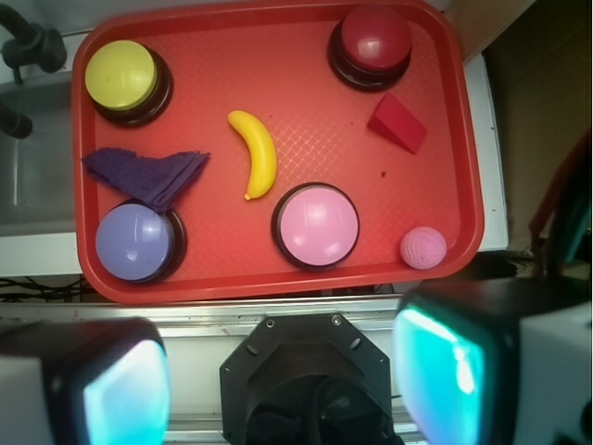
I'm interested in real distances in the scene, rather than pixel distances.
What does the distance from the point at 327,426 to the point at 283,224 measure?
0.513 feet

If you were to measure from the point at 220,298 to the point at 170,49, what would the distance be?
25.8cm

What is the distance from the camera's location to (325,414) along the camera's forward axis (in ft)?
0.63

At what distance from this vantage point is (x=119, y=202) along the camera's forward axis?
29.3cm

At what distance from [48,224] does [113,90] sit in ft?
0.49

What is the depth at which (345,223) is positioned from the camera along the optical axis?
0.27 meters

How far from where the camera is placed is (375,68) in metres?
0.28

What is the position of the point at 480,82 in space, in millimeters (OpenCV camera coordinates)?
(219, -160, 319)

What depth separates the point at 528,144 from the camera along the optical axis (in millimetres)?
288

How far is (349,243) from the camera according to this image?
0.27 metres

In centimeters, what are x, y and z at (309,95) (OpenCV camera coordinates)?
(2.9, -13.3, 30.6)

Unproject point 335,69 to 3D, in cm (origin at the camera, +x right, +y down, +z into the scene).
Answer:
(5.4, -15.8, 30.1)

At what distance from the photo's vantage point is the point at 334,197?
0.27 meters

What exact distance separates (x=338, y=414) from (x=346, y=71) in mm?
294

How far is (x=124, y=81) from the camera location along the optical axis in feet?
0.89

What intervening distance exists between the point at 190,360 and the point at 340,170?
0.759 ft

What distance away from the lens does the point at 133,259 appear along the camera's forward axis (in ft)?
0.86

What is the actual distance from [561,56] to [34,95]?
52.0 centimetres
